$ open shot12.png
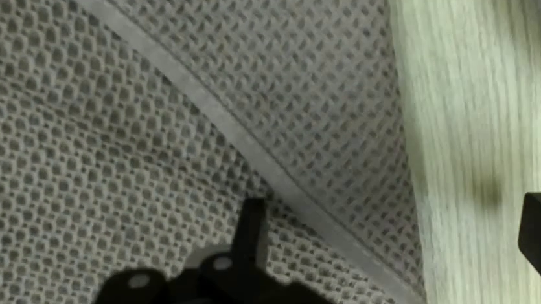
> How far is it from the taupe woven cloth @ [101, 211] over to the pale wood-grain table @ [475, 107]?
137 millimetres.
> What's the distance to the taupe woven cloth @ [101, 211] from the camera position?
171 millimetres.
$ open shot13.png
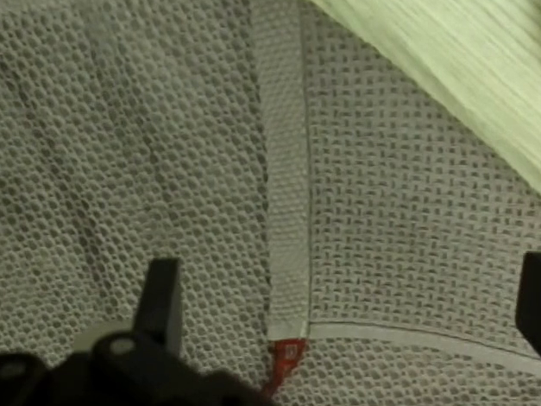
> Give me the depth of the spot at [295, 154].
245 millimetres.
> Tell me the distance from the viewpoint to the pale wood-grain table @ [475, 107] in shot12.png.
162 millimetres.
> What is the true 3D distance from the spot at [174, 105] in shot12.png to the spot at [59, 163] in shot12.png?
45 millimetres.
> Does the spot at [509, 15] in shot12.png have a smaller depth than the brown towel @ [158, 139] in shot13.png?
Yes.
